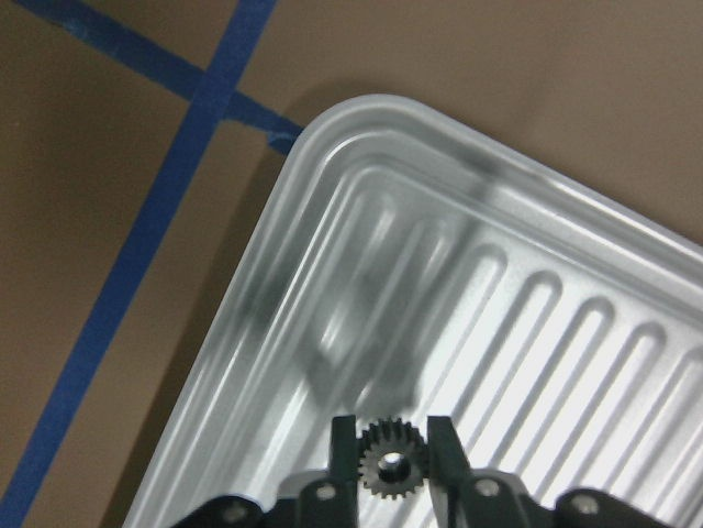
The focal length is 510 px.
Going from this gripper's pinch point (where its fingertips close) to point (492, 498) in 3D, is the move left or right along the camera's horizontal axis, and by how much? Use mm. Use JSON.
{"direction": "right", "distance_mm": 18}

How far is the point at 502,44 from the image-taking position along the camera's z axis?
6.05 inches

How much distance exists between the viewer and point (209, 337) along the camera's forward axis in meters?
0.165

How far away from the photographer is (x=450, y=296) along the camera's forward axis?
0.542 feet

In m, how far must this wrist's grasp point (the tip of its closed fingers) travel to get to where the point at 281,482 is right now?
0.038

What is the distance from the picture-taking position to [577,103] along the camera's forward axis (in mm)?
157

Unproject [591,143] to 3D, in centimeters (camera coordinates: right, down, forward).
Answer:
(7.4, -3.8, 15.9)

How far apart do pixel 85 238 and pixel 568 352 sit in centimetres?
16.0

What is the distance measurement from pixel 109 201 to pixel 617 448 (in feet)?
0.615

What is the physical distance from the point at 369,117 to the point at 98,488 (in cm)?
15.4

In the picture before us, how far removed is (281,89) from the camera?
6.07 inches

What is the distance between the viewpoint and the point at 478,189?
6.25 inches

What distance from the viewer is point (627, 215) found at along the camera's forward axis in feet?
0.514

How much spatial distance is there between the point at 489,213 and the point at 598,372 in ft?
0.216

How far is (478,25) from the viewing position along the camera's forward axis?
0.153 metres

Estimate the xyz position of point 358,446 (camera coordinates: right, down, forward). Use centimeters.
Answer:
(0.1, 5.5, 15.3)

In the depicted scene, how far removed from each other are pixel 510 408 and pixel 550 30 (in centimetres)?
12.1

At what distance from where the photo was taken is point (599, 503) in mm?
103

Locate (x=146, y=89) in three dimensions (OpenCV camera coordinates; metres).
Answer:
(-0.062, -0.052, 0.153)

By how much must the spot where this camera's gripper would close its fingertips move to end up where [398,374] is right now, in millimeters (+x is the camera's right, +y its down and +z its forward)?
(3, -21, 9)

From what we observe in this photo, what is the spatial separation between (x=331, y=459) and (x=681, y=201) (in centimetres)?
13.5

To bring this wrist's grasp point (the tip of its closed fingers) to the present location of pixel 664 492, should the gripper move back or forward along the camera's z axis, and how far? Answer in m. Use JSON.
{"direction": "forward", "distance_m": 0.019}
